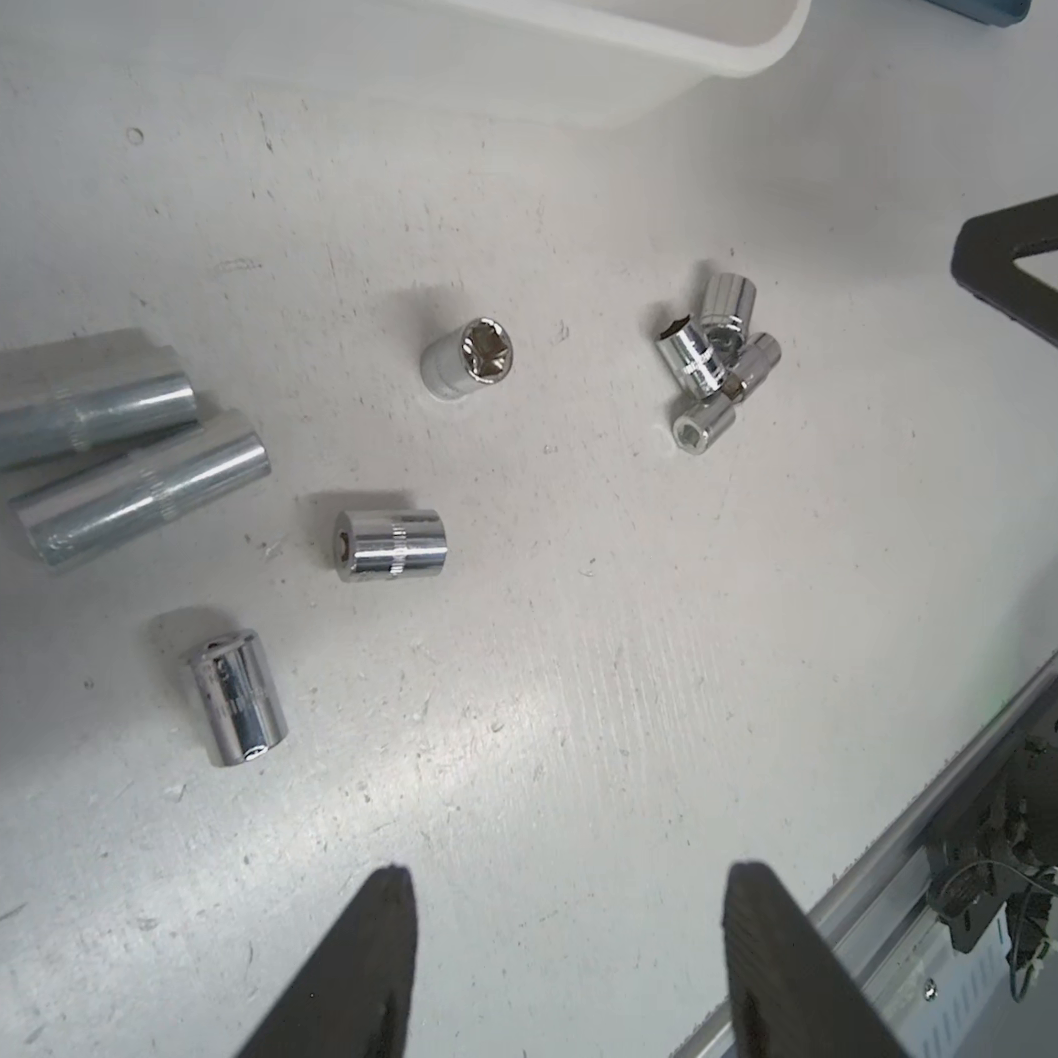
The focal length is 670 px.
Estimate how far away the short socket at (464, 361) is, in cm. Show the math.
True size: about 2.8 cm
Edges: (424, 382), (510, 339)
Size in the image = sqrt((510 - 424)^2 + (382 - 339)^2) = 96 px
Depth = focal length * true size / size in the image = 670 * 2.8 / 96 = 19.5 cm
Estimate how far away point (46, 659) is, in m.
0.146
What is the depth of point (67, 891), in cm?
14.7
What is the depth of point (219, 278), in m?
0.167
